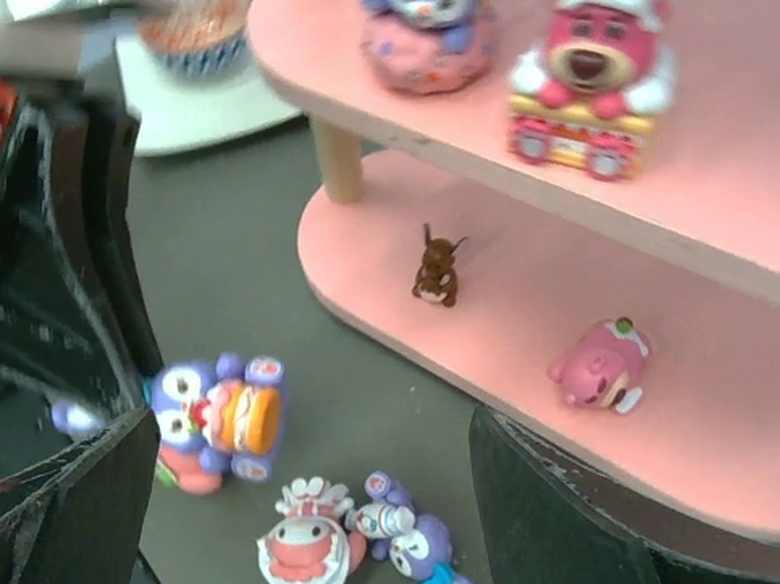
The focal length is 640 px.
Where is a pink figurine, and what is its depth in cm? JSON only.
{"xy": [596, 375], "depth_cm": 32.8}
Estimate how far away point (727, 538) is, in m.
0.08
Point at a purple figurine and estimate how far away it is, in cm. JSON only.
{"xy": [417, 539], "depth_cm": 32.1}
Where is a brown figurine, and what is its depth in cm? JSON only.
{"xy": [435, 286], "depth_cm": 39.5}
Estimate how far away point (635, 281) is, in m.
0.40
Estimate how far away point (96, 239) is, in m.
0.24
